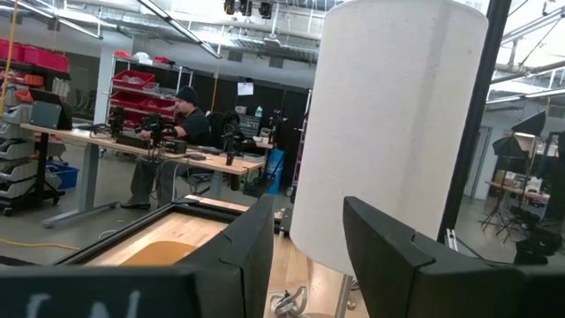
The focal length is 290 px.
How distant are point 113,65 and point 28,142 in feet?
8.998

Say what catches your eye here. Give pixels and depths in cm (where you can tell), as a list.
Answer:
- person (196, 126)
- cluttered bench (133, 150): 213.0 cm

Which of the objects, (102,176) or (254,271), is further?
(102,176)

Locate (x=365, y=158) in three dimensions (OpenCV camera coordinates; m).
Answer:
(0.072, -0.003, 0.254)

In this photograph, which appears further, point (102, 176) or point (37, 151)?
point (102, 176)

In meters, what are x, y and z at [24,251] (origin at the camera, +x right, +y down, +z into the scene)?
(-1.807, 0.622, 1.961)

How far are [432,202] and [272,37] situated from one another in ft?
15.945

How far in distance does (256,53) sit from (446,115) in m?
5.211

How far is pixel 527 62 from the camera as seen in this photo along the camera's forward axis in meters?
4.062

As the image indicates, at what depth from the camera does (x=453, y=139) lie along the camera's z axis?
251 mm

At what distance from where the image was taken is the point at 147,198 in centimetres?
293.8

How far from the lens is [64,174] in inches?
118.13

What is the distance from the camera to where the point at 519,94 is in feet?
14.302

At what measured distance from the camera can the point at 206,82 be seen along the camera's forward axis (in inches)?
196.19

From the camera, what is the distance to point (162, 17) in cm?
435.6

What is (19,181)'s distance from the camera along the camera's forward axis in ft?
8.035

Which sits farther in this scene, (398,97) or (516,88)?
(516,88)

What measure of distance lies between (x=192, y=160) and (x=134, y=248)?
1606 mm
